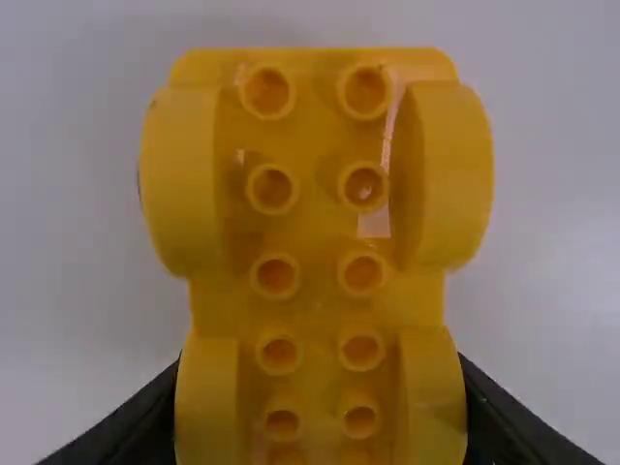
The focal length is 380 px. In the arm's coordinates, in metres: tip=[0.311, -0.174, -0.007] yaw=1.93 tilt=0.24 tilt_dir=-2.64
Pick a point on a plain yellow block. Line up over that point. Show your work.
Plain yellow block: at (317, 179)
Where the gripper would land: (320, 373)
Offset right in the picture ≈ 0.000 m
Offset up in the picture ≈ 0.049 m
Picture right, in the arm's axes = (cos(yaw), sin(yaw)) = (cos(1.93), sin(1.93)) = (-0.352, 0.936)
Picture up, in the arm's axes = (-sin(yaw), cos(yaw)) = (-0.936, -0.352)
Move = offset right * picture right + offset up * picture up = 0.000 * (-0.352, 0.936) + 0.049 * (-0.936, -0.352) = (-0.046, -0.017) m
New position = tip + move = (0.311, -0.174) + (-0.046, -0.017) = (0.265, -0.191) m
Distance to move = sqrt((-0.046)^2 + (-0.017)^2) = 0.049 m
Lined up before moving (within 0.02 m)? 0.049 >= 0.02, so no
